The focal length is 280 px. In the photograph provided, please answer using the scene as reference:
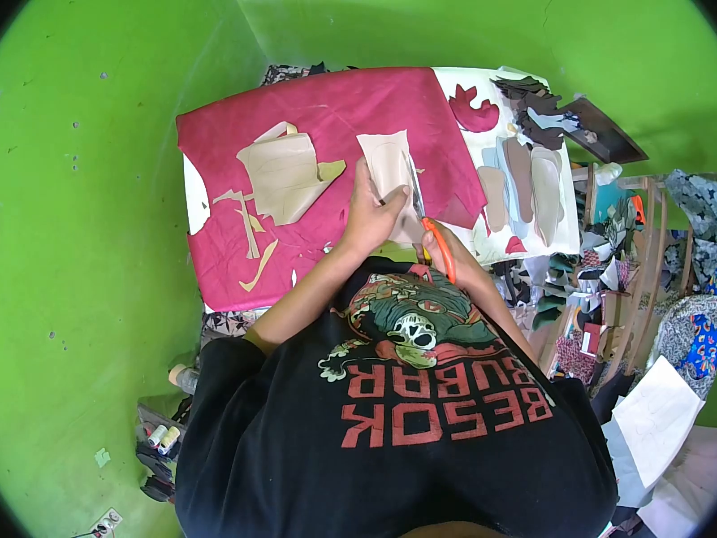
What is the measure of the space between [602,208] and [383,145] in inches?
42.57

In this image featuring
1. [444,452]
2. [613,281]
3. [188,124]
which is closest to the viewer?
[444,452]

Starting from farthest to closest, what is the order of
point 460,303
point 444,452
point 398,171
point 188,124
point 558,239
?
point 558,239 → point 188,124 → point 398,171 → point 460,303 → point 444,452

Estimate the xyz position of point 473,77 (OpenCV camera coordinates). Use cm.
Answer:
(34.3, -57.6, 62.9)

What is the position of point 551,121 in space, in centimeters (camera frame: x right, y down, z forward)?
(57.8, -44.2, 58.8)

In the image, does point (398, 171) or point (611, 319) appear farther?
point (611, 319)

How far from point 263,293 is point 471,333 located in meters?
0.57

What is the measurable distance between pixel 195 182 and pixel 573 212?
114.5cm

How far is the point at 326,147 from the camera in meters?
0.65

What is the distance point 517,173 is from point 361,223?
570mm

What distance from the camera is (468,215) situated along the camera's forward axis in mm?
663

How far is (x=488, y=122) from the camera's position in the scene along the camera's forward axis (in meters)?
0.64

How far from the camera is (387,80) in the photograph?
0.63m

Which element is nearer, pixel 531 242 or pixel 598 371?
pixel 531 242

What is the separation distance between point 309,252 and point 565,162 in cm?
83.7

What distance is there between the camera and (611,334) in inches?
31.11

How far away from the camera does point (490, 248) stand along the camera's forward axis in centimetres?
70.2

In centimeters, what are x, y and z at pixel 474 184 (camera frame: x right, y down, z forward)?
(29.1, -21.2, 62.8)

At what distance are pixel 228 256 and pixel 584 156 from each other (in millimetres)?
1997

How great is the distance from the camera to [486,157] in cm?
66.5

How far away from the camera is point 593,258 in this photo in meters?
0.78

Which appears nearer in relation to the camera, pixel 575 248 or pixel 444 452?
pixel 444 452

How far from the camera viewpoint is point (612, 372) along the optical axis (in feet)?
2.13
